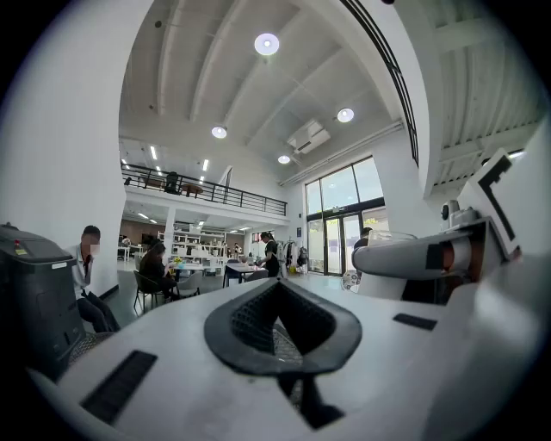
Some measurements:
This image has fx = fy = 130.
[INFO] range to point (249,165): 5.87 m
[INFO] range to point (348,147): 4.07 m
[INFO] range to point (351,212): 4.41 m
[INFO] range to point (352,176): 4.55 m
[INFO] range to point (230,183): 5.41 m
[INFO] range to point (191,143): 4.20 m
